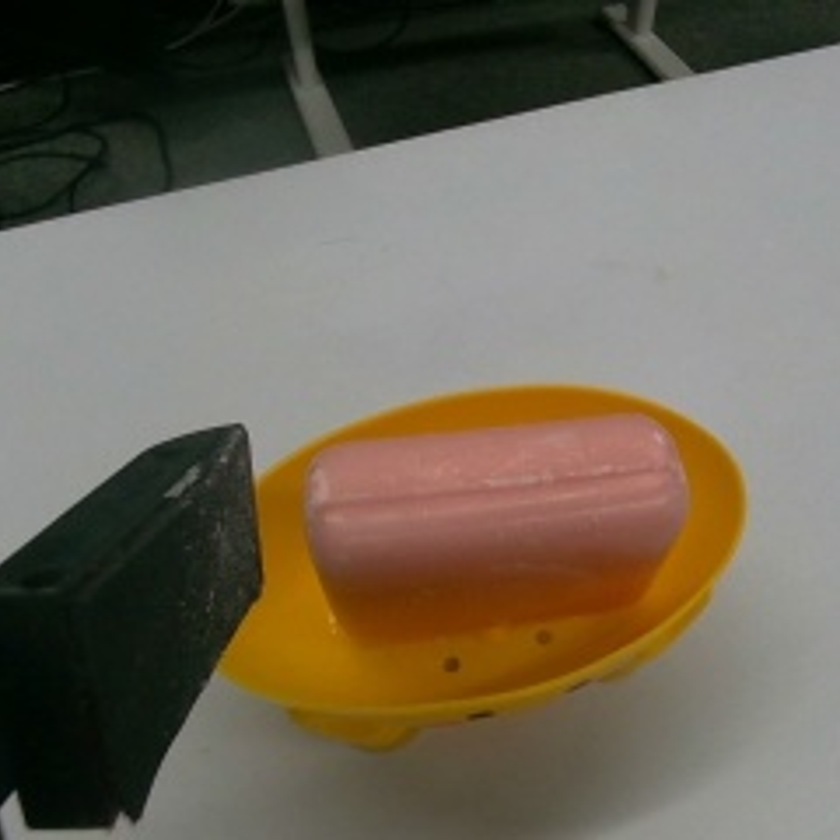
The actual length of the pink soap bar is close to 7.5 cm.
